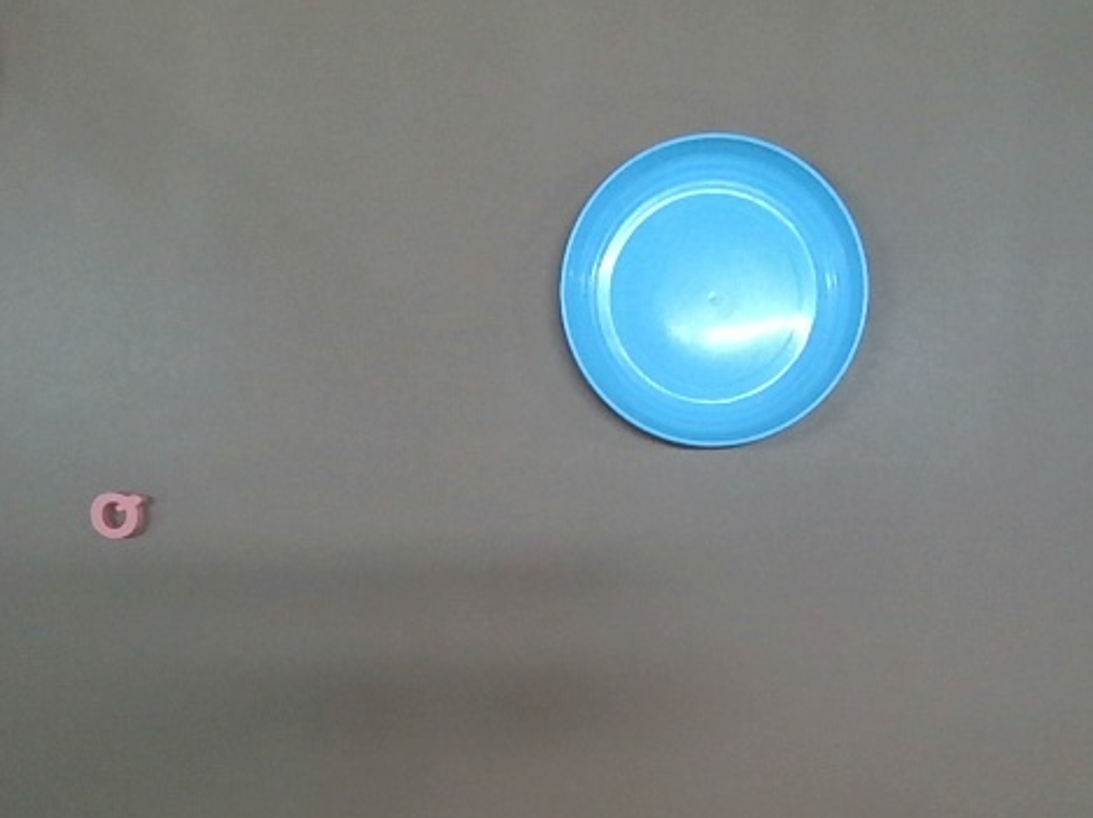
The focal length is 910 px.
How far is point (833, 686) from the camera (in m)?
0.626
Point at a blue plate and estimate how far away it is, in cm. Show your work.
Pixel: (716, 278)
Opposite edges: (604, 399), (823, 180)
Size in pixels = √((823 − 604)² + (399 − 180)²) = 310 px
True size ≈ 19.7 cm
Distance = focal length × true size ÷ size in pixels = 910 × 19.7 ÷ 310 = 57.8 cm
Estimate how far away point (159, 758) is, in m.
0.644
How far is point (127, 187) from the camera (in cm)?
59.9
